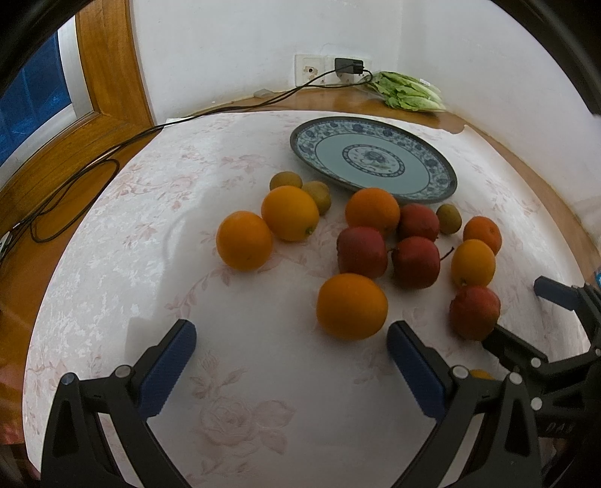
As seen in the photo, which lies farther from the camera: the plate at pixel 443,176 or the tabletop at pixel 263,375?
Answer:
the plate
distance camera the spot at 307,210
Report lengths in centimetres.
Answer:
13.4 centimetres
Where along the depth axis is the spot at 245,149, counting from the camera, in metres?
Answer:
0.233 metres
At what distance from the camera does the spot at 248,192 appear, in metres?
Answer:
0.182 metres
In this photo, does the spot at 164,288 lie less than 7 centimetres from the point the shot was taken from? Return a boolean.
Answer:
false
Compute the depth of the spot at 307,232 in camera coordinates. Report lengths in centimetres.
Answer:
13.7 centimetres
